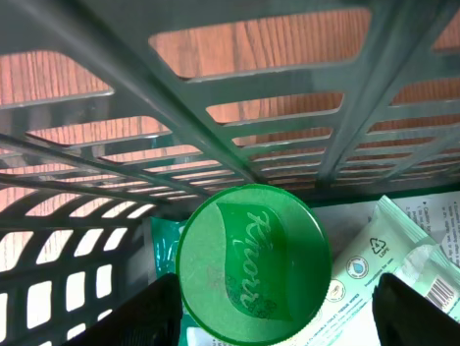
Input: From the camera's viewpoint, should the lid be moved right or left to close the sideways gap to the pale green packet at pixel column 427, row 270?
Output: Right
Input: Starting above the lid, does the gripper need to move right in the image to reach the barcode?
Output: Yes
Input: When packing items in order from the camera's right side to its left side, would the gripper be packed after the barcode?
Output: Yes
